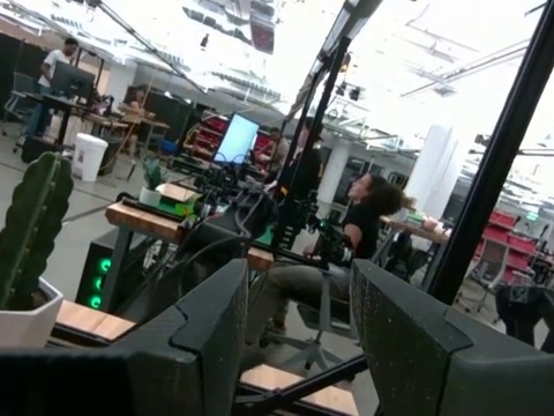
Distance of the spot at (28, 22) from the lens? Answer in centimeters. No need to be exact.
around 530 centimeters
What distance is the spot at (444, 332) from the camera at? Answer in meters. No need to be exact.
around 0.06 meters
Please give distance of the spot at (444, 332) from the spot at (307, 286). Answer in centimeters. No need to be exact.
around 177 centimeters
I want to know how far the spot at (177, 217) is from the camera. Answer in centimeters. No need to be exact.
around 178 centimeters
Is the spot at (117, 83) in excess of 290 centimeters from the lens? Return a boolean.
true
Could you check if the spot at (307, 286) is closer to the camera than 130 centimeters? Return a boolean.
false
